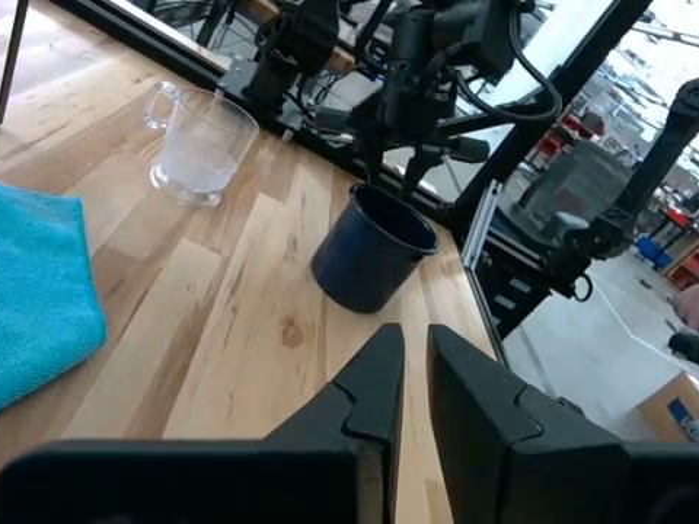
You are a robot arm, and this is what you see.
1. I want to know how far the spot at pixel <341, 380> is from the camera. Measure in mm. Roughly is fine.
Its depth is about 75 millimetres.
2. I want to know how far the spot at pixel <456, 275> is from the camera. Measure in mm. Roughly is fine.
Its depth is about 672 millimetres.
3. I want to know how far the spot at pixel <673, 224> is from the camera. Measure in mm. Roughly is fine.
Its depth is about 4553 millimetres.
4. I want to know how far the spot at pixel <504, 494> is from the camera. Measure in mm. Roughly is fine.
Its depth is about 59 millimetres.
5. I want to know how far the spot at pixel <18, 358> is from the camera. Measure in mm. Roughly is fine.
Its depth is about 245 millimetres.
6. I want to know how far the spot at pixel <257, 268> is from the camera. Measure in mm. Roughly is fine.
Its depth is about 430 millimetres.
